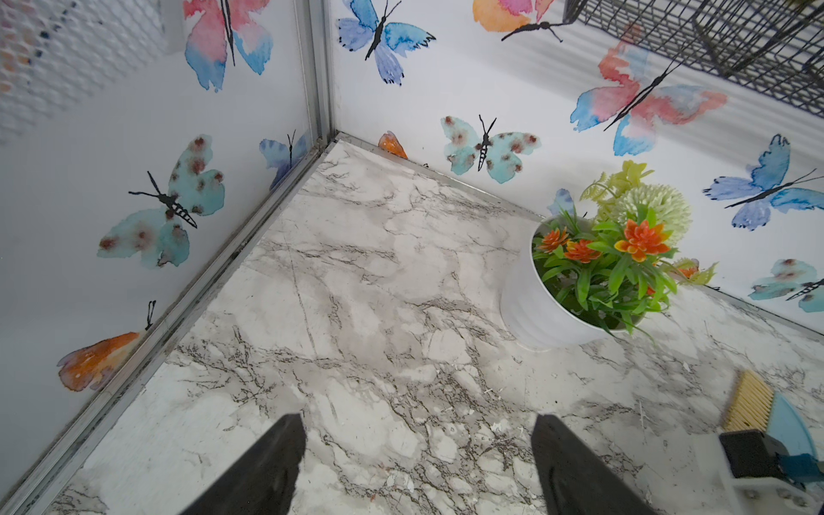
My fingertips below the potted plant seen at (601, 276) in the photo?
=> Yes.
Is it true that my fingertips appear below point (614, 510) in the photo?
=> No.
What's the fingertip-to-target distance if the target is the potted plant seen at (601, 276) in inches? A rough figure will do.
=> 9 inches.
